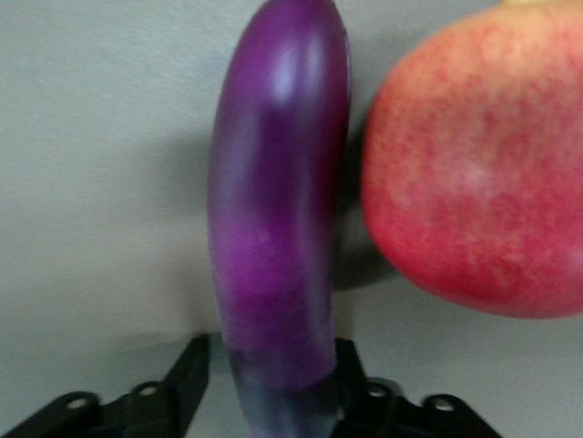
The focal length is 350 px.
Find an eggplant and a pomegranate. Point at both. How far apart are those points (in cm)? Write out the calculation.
Eggplant: pixel (278, 210), depth ≈ 9.1 cm
Pomegranate: pixel (484, 164), depth ≈ 7.3 cm
Gap in the image plane ≈ 4.5 cm
Depth gap = 9.1 - 7.3 = 1.8 cm
Total distance = √(gap in the image plane² + depth gap²) = √(4.5² + 1.8²) = 4.8 cm
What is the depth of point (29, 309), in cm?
14.4
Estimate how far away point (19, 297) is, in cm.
14.2
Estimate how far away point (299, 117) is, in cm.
8.5
